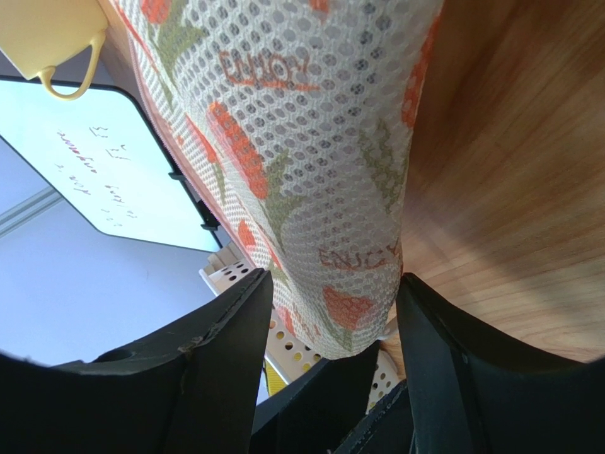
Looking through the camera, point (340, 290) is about 0.124 m away.
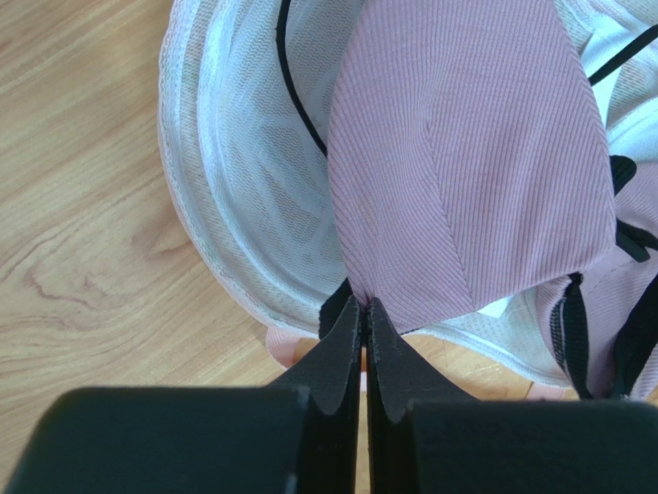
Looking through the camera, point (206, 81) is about 0.157 m away.
